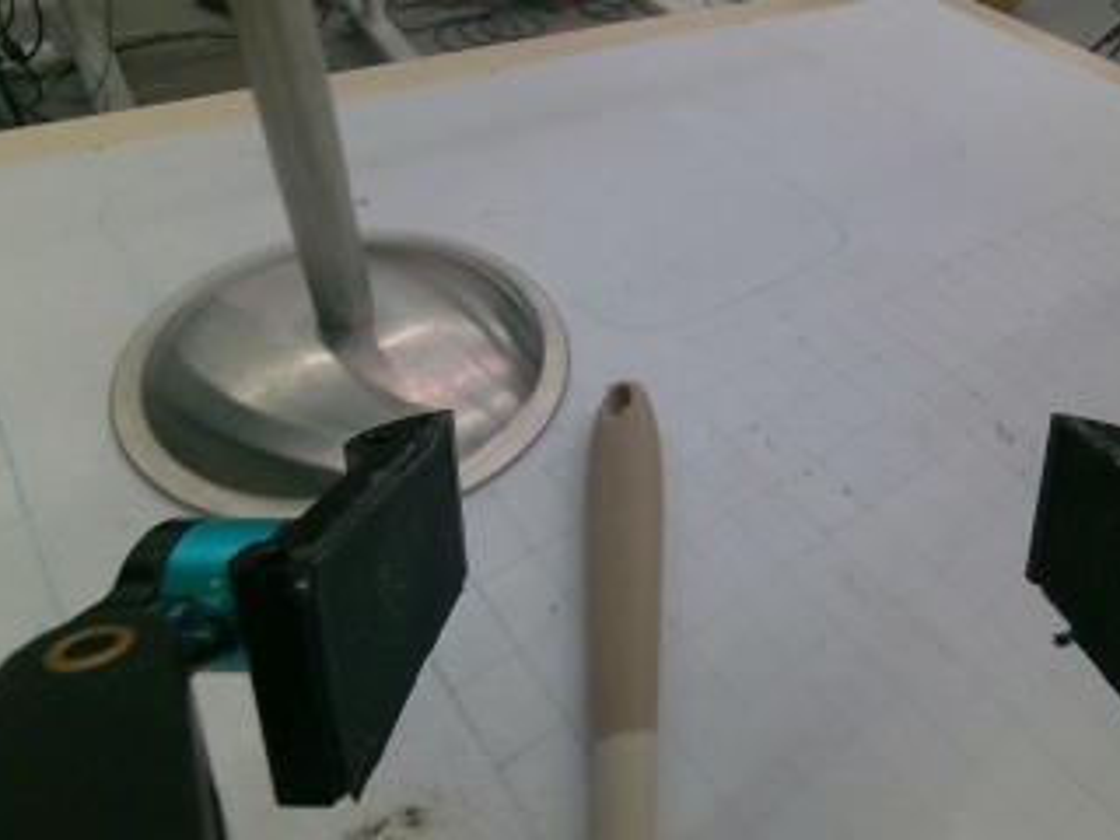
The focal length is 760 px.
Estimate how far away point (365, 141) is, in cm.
36.7
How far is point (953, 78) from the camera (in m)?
0.51
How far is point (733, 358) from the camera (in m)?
0.29
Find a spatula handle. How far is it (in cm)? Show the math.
Location: (624, 579)
Endpoints: (589, 610), (659, 610)
Span in pixels = 659 - 589 = 70 px
Real span: about 1.9 cm
Distance from the camera = focal length * real span / span in pixels = 760 * 1.9 / 70 = 20.6 cm
